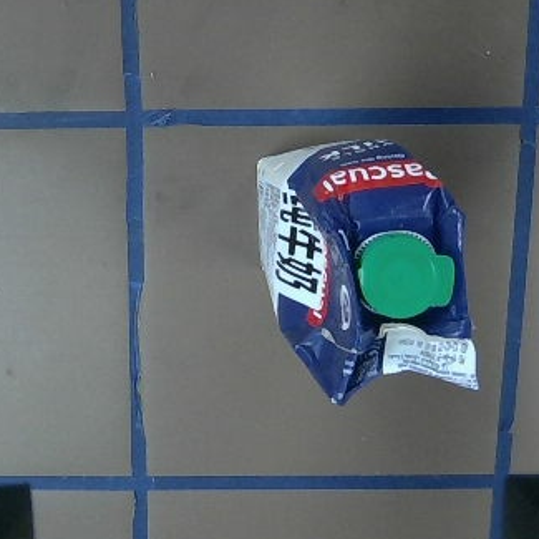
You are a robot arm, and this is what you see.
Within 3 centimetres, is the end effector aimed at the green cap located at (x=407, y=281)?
Nope
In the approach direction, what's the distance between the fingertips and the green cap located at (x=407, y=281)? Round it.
13 centimetres
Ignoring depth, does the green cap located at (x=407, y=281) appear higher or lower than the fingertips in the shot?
Higher
